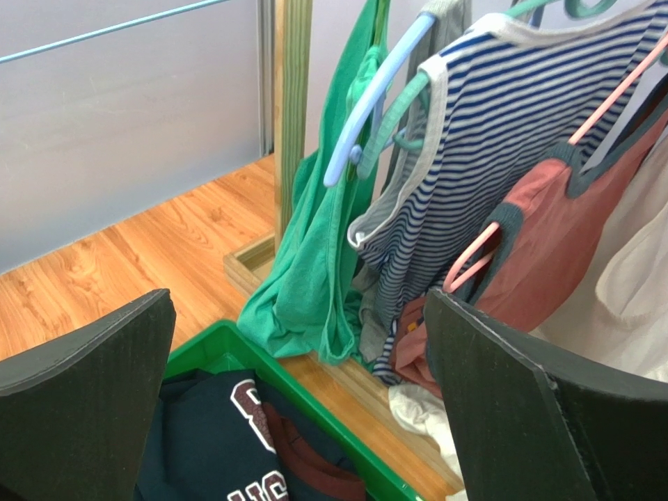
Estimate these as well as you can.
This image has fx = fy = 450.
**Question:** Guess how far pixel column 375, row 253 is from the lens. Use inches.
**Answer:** About 17.7 inches from the camera.

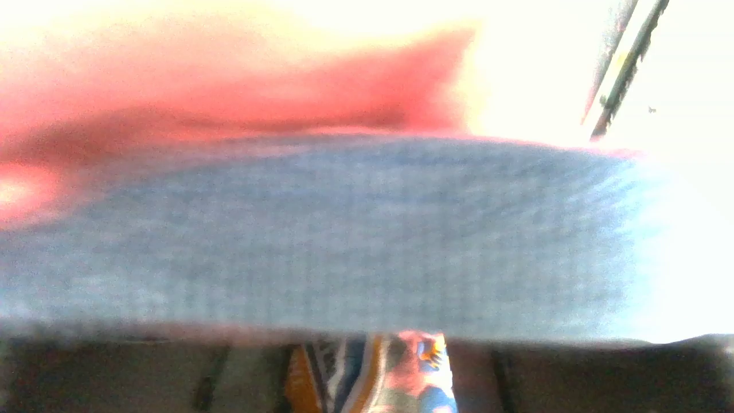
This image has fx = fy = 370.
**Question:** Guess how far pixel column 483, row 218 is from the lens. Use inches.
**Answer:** About 2.4 inches from the camera.

